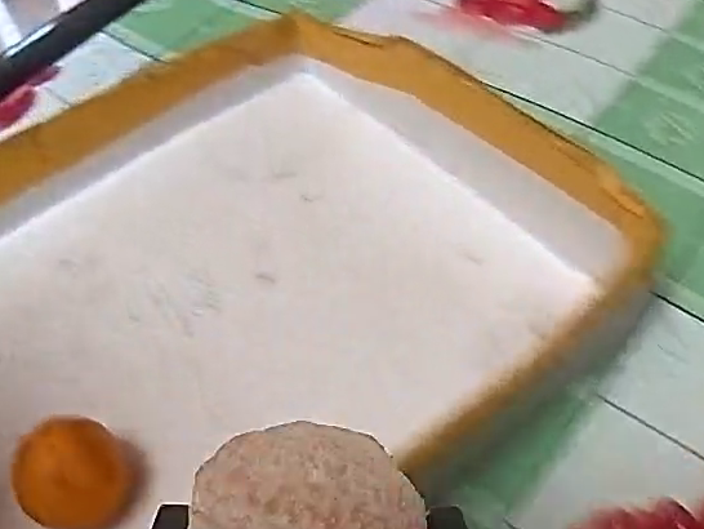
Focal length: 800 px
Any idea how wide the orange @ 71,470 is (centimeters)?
Roughly 3.6 centimeters.
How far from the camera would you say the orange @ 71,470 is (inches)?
Roughly 7.8 inches.
